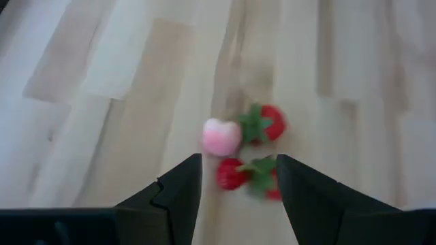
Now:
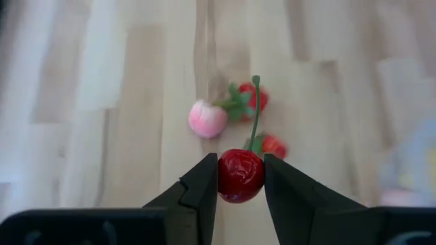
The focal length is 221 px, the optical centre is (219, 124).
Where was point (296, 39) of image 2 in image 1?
[322, 73]
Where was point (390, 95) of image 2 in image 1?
[405, 150]
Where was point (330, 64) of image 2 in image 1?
[352, 105]
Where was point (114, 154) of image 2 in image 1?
[109, 151]
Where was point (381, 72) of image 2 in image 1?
[399, 124]
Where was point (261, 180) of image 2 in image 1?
on the gripper
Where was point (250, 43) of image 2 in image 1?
[276, 66]
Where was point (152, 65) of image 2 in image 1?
[171, 65]
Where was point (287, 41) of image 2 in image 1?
[313, 72]
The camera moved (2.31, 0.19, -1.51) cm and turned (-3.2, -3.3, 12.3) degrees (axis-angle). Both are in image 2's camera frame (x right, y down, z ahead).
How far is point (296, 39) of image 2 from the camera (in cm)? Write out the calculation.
Same point in image 1: (322, 73)
Lens distortion: small
With the camera's turn undone = (322, 73) rotated by (3.2, 3.3, -12.3) degrees = (324, 35)
Shift in x = 324 - 296 = 28 px
Pixels from centre = 324 - 219 = 105 px
Depth = (focal length * move right - pixels from centre * move ahead) / shift = (221 * 2.31 - 105 * (-1.51)) / 28 = (510.51 - (-158.55)) / 28 = 669.06 / 28 = 23.9 cm
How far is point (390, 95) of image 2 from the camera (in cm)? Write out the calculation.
Same point in image 1: (405, 150)
Lens distortion: small
With the camera's turn undone = (405, 150) rotated by (3.2, 3.3, -12.3) degrees = (428, 95)
Shift in x = 428 - 390 = 38 px
Pixels from centre = 428 - 219 = 209 px
Depth = (focal length * move right - pixels from centre * move ahead) / shift = (221 * 2.31 - 209 * (-1.51)) / 38 = (510.51 - (-315.59)) / 38 = 826.1 / 38 = 21.7 cm
